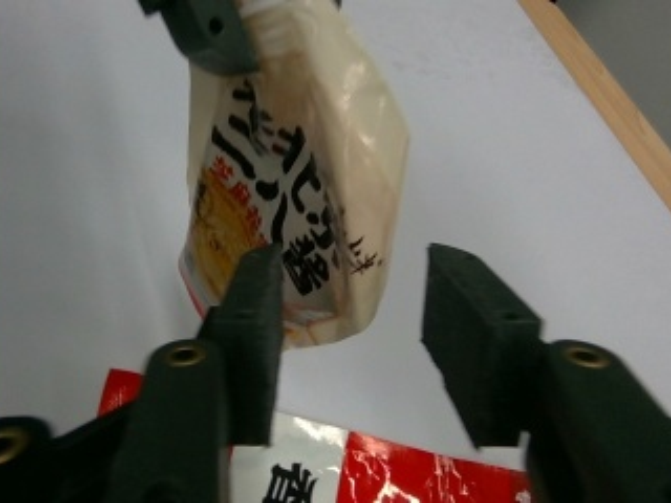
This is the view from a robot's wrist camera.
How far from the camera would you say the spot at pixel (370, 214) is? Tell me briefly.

Relative to the camera, the spot at pixel (370, 214) sits at a depth of 9.3cm.

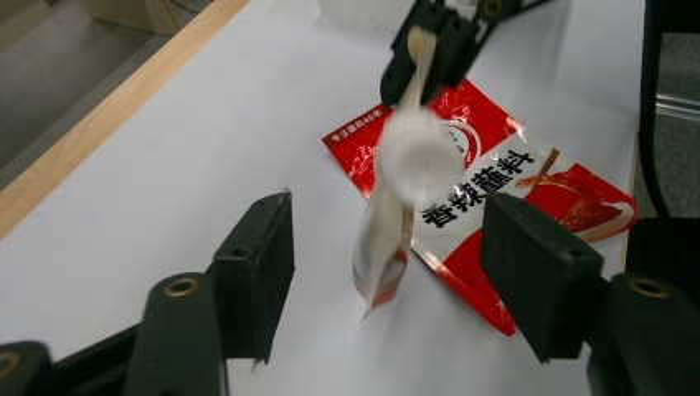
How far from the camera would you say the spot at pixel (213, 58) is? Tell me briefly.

Relative to the camera, the spot at pixel (213, 58) sits at a depth of 44.9cm.

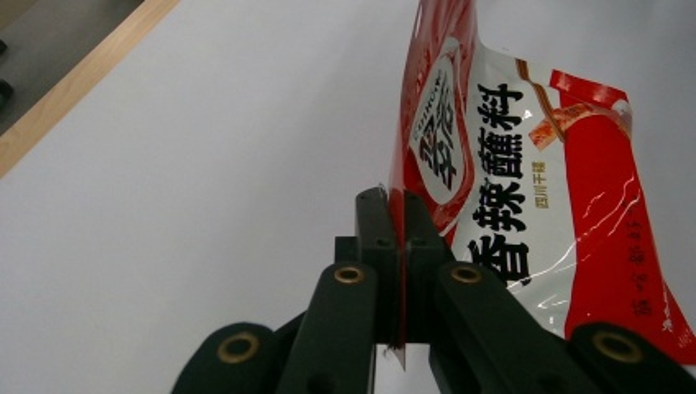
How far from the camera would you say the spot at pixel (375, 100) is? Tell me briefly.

Relative to the camera, the spot at pixel (375, 100) sits at a depth of 26.5cm.

